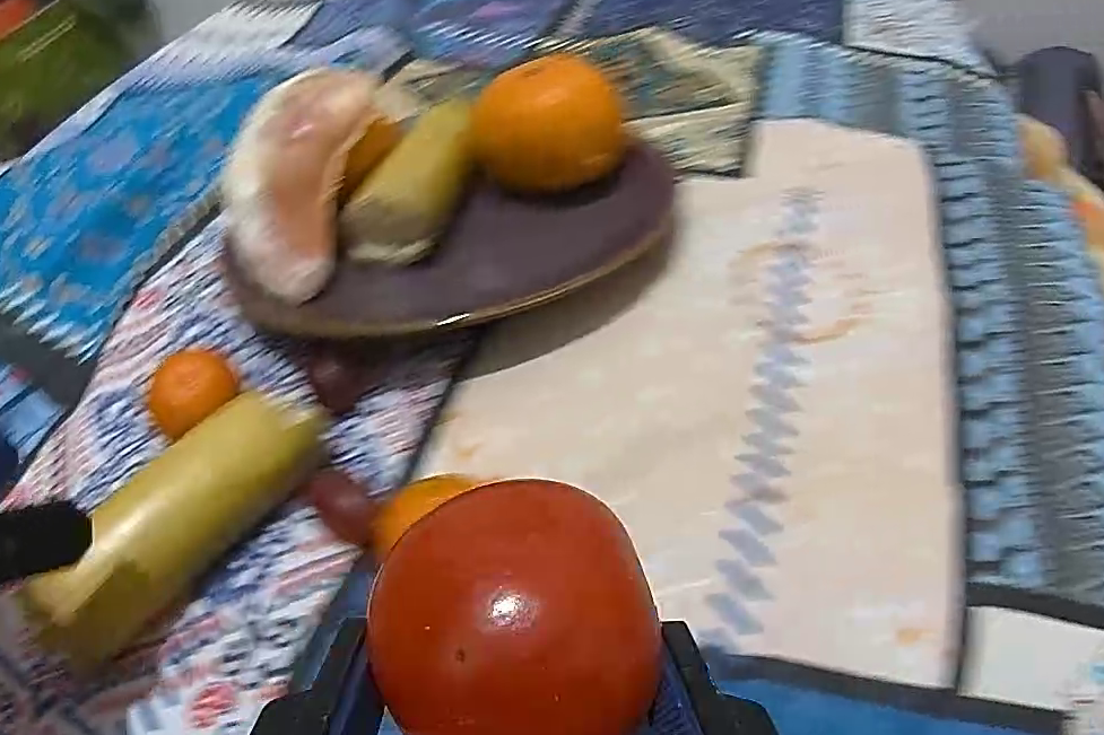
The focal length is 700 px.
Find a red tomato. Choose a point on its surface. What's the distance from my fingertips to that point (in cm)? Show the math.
Where the fingertips would meet: pixel (513, 664), depth ≈ 12.9 cm
Red tomato: pixel (513, 628), depth ≈ 9.3 cm
Ahead = object depth − fingertip depth = 9.3 − 12.9 = -3.6 cm
Right of the fingertips ≈ 0.0 cm
Down from the fingertips ≈ -1.5 cm
Total distance = √(ahead² + right² + down²) = √((-3.6)² + 0.0² + (-1.5)²) = 3.9 cm
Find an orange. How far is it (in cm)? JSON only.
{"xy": [550, 117], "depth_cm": 25.3}
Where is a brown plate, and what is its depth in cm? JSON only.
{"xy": [506, 255], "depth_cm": 26.3}
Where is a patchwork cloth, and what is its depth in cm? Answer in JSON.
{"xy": [877, 464], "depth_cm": 19.6}
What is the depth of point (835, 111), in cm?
34.5
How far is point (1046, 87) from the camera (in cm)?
85.5
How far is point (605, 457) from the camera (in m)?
0.21
